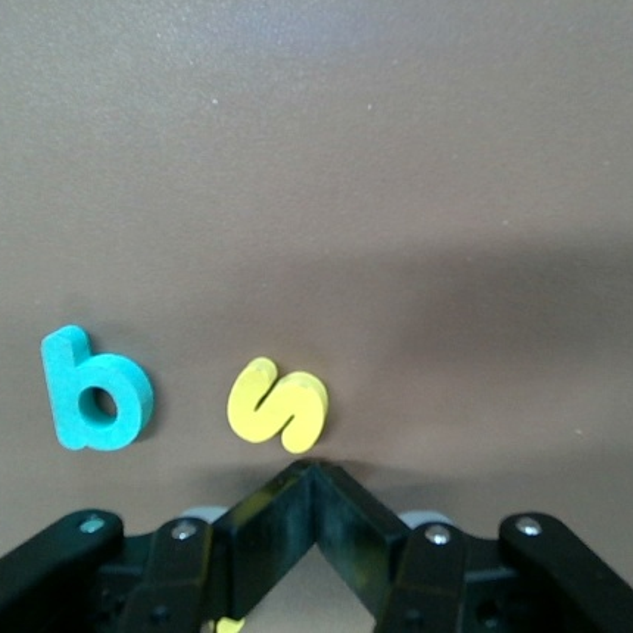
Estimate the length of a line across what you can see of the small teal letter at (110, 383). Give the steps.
Real size ≈ 2.5 cm
Opposite edges: (50, 395), (145, 377)
Apparent size = √((145 - 50)² + (395 - 377)²) = 97 px
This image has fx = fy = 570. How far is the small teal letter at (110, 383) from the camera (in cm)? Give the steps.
Distance = focal length · real size / apparent size = 570 · 2.5 / 97 = 14.7 cm
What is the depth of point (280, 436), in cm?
15.1
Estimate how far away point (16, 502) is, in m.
0.164
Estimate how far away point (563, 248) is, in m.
0.135
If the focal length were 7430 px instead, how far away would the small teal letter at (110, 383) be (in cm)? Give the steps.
Distance = focal length · real size / apparent size = 7430 · 2.5 / 97 = 191.5 cm
